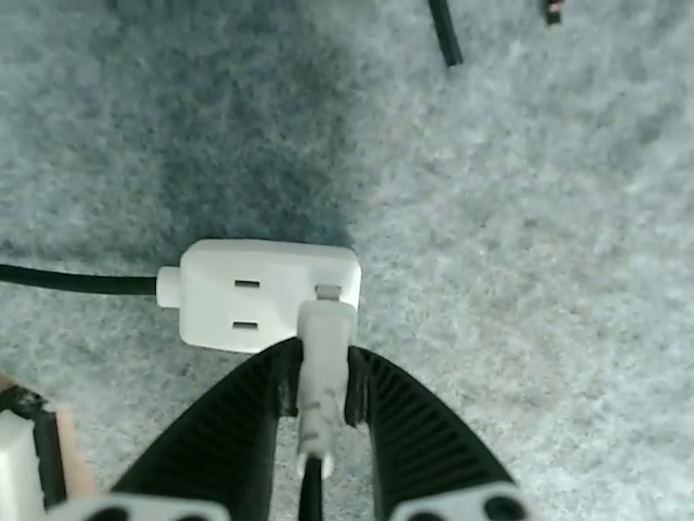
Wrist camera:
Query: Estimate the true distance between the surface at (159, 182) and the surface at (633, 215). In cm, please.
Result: Approximately 12.1 cm.
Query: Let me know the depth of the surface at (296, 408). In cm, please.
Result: Approximately 11.4 cm.
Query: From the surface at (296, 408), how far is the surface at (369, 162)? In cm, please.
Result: Approximately 6.2 cm.
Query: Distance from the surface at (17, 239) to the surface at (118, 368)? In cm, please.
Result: Approximately 4.3 cm.
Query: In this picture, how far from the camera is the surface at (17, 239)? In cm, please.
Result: Approximately 12.8 cm.
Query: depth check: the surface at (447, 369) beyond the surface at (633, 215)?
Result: Yes.
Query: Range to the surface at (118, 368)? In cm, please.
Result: Approximately 13.9 cm.
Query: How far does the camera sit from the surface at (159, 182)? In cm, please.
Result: Approximately 12.3 cm.
